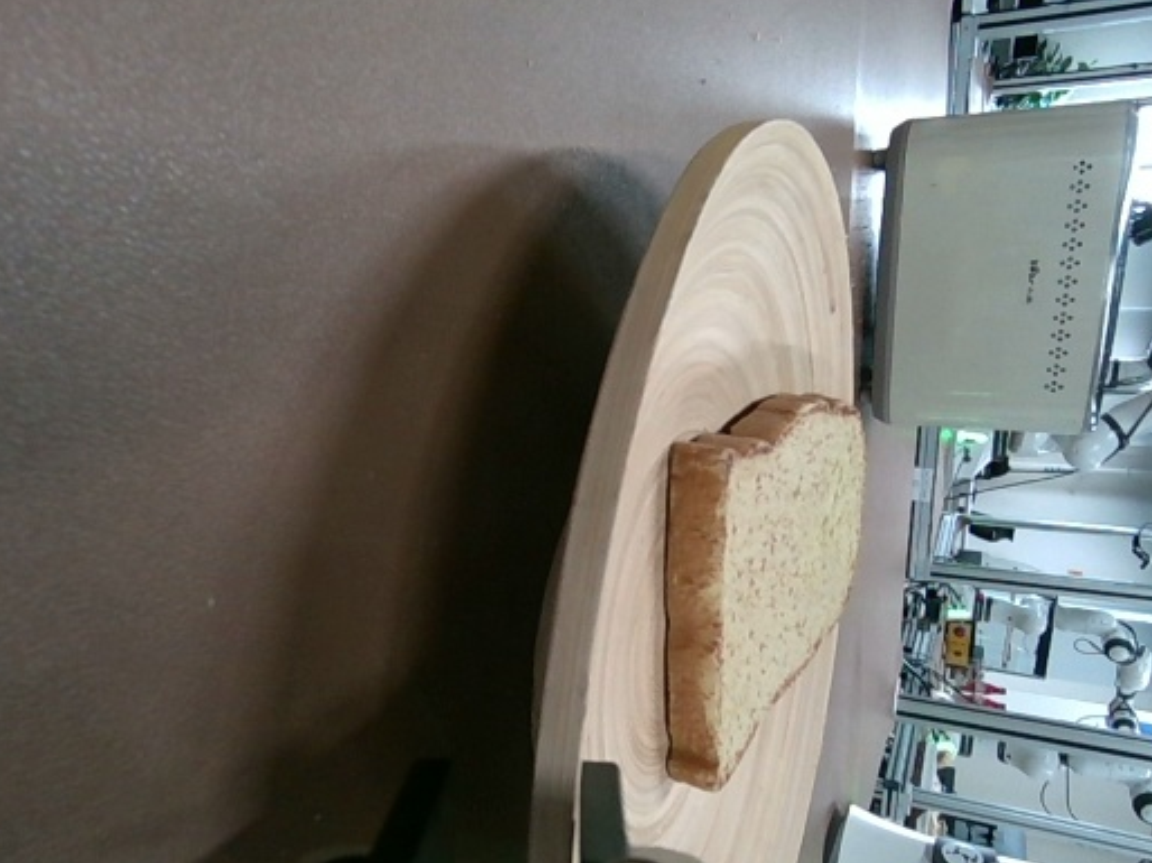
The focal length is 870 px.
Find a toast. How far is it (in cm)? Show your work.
Position in the image: (765, 574)
Endpoints: (757, 733), (767, 397)
Size in the image = √((767 − 757)² + (733 − 397)²) = 336 px
Actual size ≈ 12.0 cm
Depth = focal length × actual size / size in the image = 870 × 12.0 / 336 = 31.1 cm
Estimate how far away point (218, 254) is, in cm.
12.3
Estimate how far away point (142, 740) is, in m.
0.12
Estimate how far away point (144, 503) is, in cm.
11.6
